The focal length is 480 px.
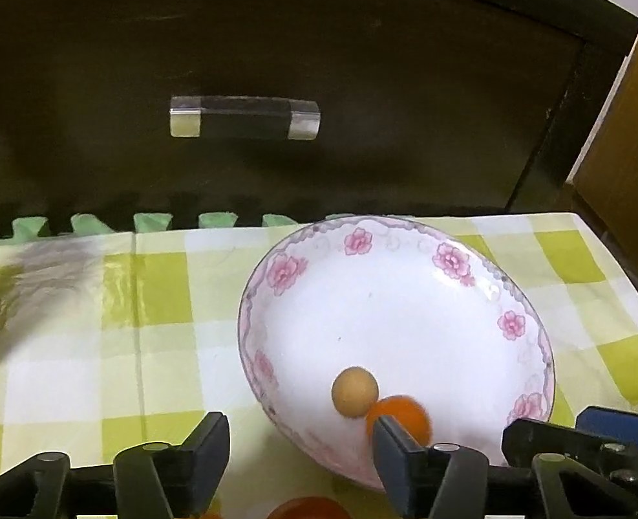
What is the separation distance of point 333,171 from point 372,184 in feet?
0.104

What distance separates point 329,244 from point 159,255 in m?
0.109

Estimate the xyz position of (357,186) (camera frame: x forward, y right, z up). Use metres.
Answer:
(0.349, 0.028, 0.054)

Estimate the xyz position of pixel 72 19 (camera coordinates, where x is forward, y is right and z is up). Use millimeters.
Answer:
(223, -135, 140)

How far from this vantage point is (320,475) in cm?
22.3

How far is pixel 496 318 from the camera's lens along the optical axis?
294mm

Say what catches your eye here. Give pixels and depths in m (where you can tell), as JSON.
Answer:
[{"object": "checked tablecloth", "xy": [60, 369], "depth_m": 0.232}, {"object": "dark cabinet", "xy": [241, 39], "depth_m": 0.258}, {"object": "orange fruit", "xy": [403, 417]}, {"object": "flowered plate", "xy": [435, 259], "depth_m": 0.316}, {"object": "small tan fruit", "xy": [355, 391], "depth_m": 0.231}]

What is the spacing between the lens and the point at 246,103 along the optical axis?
10.98 inches

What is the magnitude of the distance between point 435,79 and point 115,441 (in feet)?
0.943

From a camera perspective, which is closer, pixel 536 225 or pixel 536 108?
pixel 536 108

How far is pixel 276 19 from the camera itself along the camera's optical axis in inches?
10.00

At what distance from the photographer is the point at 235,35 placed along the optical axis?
0.256m

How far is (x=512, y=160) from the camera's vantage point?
0.358 metres

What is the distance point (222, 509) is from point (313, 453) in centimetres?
5.3

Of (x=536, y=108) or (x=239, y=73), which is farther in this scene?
(x=536, y=108)

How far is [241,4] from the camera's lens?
24.3 cm

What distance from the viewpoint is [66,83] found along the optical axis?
0.248 metres
